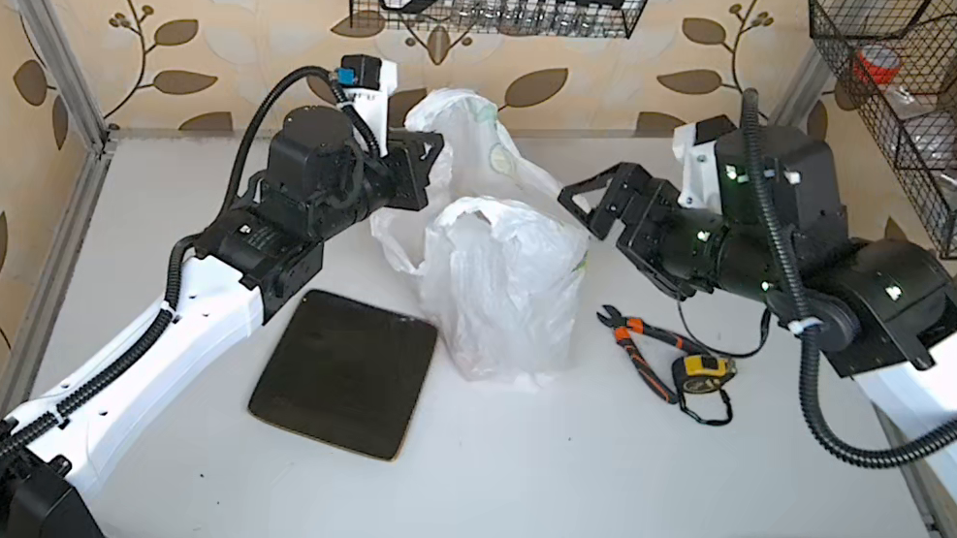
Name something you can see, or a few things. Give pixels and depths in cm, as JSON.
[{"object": "black square tray", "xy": [352, 373], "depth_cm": 93.2}]
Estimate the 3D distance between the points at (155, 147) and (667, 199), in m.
0.914
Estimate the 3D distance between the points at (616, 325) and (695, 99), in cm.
44.6
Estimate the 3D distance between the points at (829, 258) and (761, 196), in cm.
7.2
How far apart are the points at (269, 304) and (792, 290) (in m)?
0.359
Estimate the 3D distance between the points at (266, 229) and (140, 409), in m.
0.169
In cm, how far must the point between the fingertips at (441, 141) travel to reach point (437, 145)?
1.3
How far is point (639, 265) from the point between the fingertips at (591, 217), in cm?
8.4
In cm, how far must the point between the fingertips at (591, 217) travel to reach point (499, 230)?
8.7
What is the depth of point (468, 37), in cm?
112.4
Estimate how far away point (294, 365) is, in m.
0.940
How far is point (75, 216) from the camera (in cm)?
118.8
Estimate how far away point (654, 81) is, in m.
1.186
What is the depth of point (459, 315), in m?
0.838
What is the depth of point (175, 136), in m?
1.244
